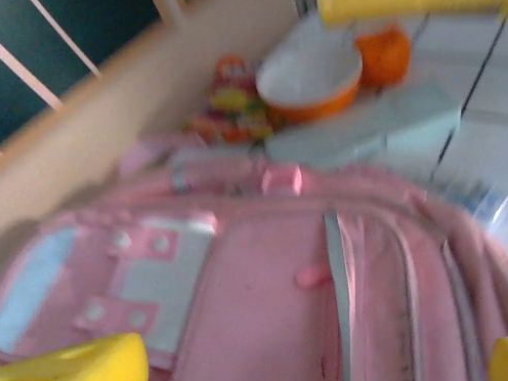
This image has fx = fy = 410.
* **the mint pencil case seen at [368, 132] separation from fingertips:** 33 cm
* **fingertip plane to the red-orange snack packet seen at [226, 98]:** 42 cm
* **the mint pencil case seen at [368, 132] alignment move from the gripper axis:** right: 5 cm, down: 4 cm
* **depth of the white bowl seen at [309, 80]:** 47 cm
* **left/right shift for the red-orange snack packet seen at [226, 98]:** left: 10 cm
